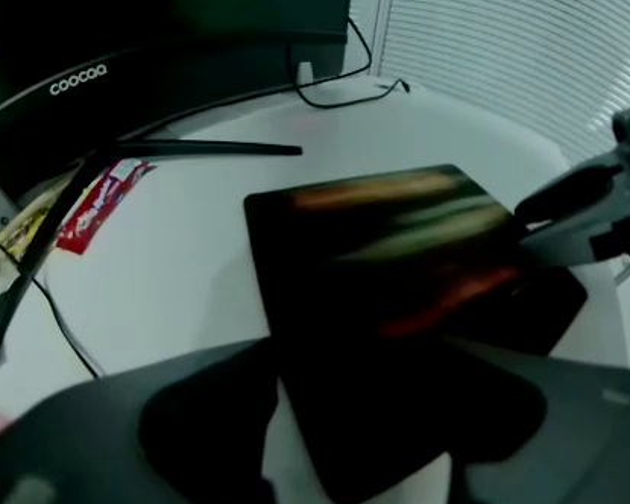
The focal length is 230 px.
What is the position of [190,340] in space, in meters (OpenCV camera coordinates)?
(-0.062, 0.045, 0.107)

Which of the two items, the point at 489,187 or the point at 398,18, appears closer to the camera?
the point at 489,187

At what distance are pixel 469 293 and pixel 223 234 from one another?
0.163 meters

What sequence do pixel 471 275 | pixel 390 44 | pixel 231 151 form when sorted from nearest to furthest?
pixel 471 275
pixel 231 151
pixel 390 44

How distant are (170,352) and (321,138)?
0.805 ft

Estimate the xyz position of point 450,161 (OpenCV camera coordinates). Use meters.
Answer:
(0.163, -0.108, 0.236)

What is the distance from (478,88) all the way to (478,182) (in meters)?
0.527

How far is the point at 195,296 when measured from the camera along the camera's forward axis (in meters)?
0.121

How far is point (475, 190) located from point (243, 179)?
0.227 meters

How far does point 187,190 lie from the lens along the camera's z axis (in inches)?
6.83

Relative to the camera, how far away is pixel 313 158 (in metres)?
0.217

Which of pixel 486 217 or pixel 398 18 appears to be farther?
pixel 398 18

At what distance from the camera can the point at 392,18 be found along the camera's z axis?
0.461m

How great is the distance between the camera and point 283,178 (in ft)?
0.635

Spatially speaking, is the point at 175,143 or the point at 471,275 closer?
the point at 471,275

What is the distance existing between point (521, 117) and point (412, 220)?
2.119ft

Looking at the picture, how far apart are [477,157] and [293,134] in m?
0.249

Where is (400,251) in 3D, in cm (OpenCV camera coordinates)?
(5.6, 0.0, 14.5)

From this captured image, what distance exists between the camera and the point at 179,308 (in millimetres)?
116

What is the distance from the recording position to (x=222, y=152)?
0.209 meters

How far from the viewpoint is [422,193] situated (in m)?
0.187

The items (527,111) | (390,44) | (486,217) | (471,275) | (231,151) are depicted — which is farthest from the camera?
(390,44)

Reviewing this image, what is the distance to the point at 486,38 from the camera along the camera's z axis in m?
0.354
